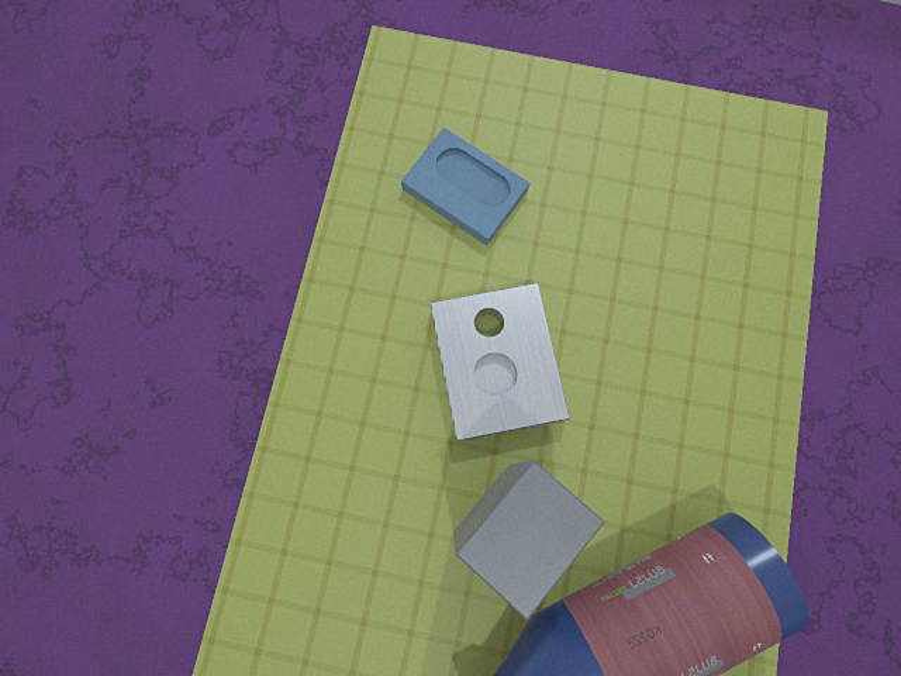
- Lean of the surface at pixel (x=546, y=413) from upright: 89°
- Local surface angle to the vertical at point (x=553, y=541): 90°
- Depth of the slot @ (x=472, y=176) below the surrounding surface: 0.4 cm
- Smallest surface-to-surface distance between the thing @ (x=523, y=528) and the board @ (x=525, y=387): 1.8 cm
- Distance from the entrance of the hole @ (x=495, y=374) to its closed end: 0.8 cm
